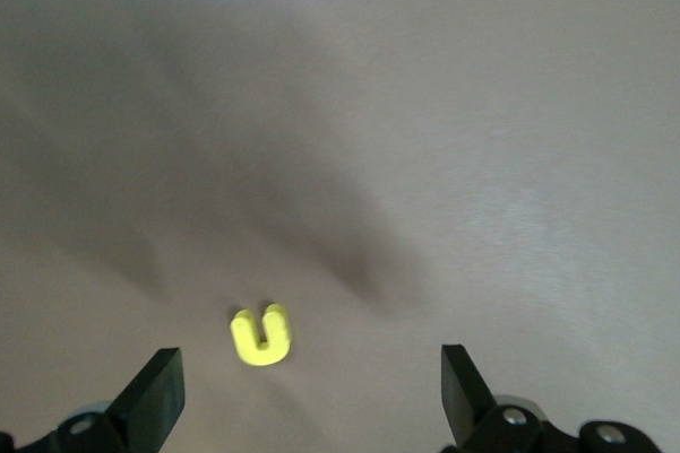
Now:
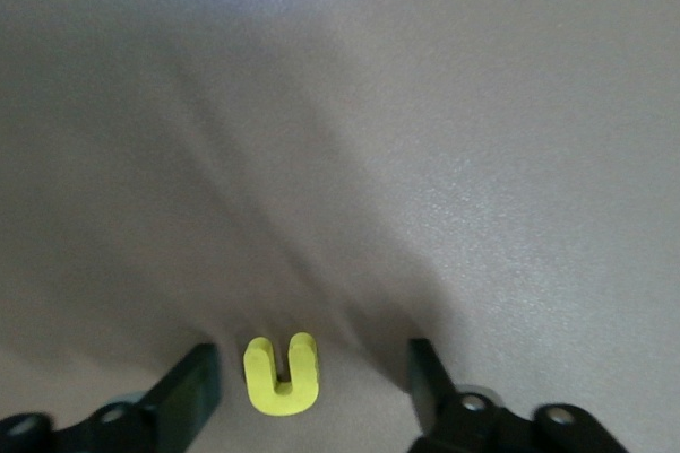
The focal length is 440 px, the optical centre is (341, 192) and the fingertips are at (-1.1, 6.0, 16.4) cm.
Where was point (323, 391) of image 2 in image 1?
[295, 344]
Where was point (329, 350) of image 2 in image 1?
[303, 310]
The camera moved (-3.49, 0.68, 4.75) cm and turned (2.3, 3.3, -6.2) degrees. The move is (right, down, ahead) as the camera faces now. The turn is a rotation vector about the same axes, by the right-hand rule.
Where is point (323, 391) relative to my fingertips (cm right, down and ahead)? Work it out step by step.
Same point in image 1: (295, 344)
Lens distortion: small
With the camera's turn undone = (295, 344) rotated by (-2.3, -3.3, 6.2) degrees = (251, 358)
Disparity in x = 251 − 323 = -72 px
Pixels from centre = 251 − 341 = -90 px
Depth = (focal length × move right − pixels from centre × move ahead) ÷ disparity = (440 × (-3.49) − (-90) × 4.75) ÷ (-72) = (-1535.6 − (-427.5)) ÷ (-72) = -1108.1 ÷ (-72) = 15.4 cm
Right of the camera = (x − centre x) × depth ÷ focal length = (323 − 341) × 15.4 ÷ 440 = -0.6 cm
Down from the camera = (y − centre y) × depth ÷ focal length = (391 − 192) × 15.4 ÷ 440 = 7.0 cm
From the fingertips = (right, down, depth) − fingertips = (-0.6, 7.0, 15.4) − (-1.1, 6.0, 16.4) = (0.5, 1.0, -1.0) cm
Between the fingers? yes
